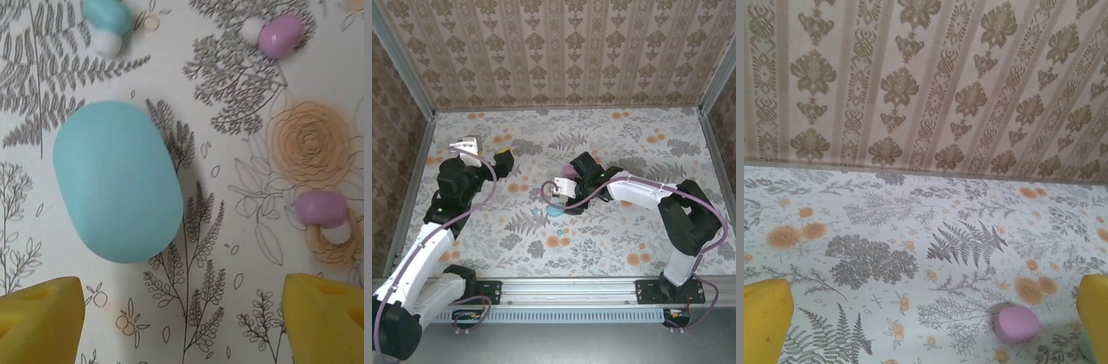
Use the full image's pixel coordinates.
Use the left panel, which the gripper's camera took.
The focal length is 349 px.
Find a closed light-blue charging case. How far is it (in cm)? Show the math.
Position in the image: (117, 180)
Opposite edges: (90, 104), (146, 259)
Span in pixels = √((146 − 90)² + (259 − 104)²) = 165 px
Actual span ≈ 5.9 cm
Distance = focal length × actual span ÷ span in pixels = 349 × 5.9 ÷ 165 = 12.5 cm
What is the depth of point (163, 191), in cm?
12.5
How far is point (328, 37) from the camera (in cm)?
16.6
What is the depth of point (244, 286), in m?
0.148
